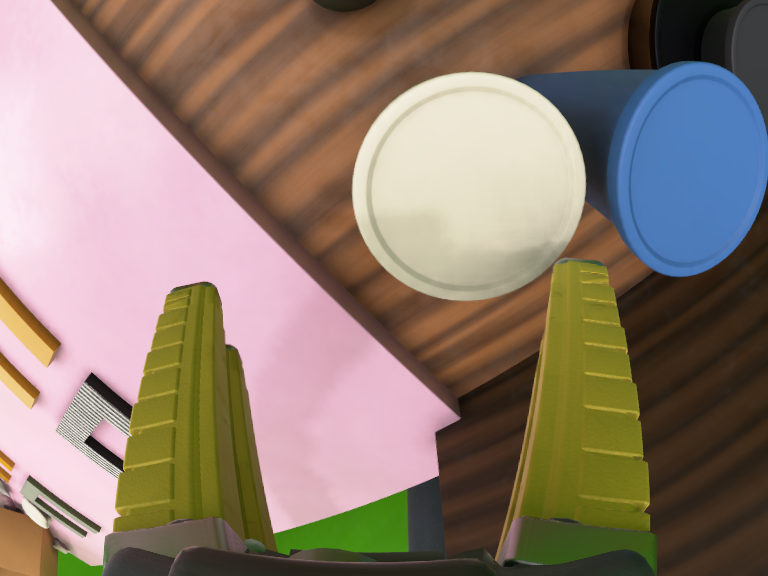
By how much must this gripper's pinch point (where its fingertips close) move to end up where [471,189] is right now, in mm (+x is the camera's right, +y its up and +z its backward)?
(32, 48, 9)

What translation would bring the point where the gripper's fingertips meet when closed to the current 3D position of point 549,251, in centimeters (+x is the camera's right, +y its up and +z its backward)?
(6.7, 2.6, -0.1)

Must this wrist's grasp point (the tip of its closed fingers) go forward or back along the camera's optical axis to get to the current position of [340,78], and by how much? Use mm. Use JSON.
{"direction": "forward", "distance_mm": 151}

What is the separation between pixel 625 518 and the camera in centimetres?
4.7

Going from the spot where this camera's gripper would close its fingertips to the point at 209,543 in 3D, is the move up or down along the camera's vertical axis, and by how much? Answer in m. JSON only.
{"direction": "down", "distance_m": 0.030}

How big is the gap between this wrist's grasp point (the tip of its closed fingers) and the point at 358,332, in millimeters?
241

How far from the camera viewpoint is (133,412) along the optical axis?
7.7 cm

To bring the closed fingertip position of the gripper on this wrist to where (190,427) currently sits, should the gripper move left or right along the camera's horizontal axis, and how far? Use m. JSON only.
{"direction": "left", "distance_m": 0.043}

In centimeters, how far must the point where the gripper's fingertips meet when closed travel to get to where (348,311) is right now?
23.2

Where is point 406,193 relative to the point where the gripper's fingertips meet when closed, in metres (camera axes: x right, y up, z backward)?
(0.008, 0.046, 0.008)

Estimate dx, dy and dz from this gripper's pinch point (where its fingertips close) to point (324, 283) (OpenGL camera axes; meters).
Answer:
(-0.057, 0.016, -0.222)

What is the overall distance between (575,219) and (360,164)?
86 millimetres

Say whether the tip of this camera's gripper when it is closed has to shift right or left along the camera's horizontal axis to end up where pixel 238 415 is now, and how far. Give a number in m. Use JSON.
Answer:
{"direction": "left", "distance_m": 0.048}

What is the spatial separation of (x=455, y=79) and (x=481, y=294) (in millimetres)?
85

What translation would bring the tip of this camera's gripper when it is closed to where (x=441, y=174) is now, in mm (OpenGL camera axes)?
(20, 52, 11)

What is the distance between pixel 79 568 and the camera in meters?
1.627

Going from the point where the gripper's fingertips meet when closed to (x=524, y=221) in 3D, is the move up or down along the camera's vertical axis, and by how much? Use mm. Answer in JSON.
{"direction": "up", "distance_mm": 37}

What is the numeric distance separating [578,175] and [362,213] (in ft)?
0.274

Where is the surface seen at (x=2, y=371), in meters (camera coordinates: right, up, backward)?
(-0.652, -0.143, -0.428)

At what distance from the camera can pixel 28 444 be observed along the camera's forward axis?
0.577 metres
